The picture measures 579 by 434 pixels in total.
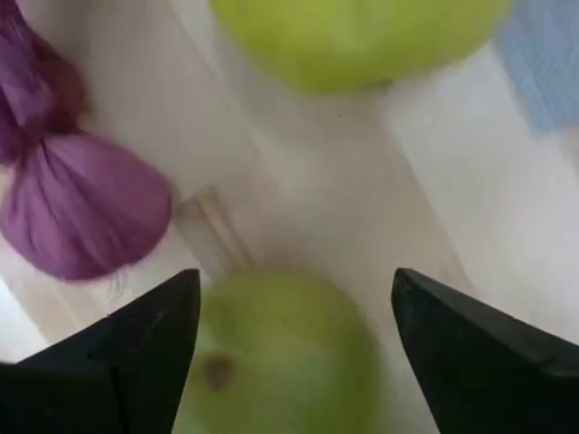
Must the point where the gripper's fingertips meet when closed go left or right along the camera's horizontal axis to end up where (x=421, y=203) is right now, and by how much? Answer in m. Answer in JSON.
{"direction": "right", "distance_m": 0.041}

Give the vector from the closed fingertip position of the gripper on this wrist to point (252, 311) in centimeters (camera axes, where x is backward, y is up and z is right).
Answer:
(-1.4, -1.1, -1.4)

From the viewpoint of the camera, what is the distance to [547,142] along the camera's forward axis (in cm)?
12.2

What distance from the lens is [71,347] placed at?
2.38 inches

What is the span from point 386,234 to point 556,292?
5.5cm

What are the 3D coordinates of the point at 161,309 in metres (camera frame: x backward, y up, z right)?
(-0.076, -0.019, -0.026)

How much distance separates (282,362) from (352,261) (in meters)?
0.044

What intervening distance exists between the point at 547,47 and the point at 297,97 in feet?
0.240

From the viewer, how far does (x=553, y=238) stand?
127 millimetres

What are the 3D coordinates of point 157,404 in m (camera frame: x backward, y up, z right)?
(-0.073, -0.036, -0.025)

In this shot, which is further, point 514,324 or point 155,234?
point 155,234

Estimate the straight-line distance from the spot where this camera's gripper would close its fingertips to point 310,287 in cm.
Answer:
2.9

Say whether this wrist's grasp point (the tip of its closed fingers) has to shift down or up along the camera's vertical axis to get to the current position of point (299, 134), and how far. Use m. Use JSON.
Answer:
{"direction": "up", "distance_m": 0.047}

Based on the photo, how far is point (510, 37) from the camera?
0.118 meters

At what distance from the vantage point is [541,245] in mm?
128

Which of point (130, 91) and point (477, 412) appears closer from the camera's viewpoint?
point (477, 412)

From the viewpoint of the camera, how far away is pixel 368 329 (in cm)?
14.4

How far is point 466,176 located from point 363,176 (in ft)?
0.104

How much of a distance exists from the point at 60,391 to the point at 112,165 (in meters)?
0.088

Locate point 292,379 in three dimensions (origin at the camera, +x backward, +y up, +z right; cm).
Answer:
(-11.8, -4.9, 0.1)

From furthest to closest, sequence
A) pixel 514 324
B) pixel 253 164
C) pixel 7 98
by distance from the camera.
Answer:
1. pixel 253 164
2. pixel 7 98
3. pixel 514 324

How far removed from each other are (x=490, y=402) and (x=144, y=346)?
0.199ft

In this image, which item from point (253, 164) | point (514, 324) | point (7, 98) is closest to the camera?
point (514, 324)

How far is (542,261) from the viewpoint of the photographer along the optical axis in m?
0.129

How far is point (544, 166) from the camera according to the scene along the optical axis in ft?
0.405

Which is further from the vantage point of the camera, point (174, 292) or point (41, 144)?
point (41, 144)

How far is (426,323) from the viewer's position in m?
0.089
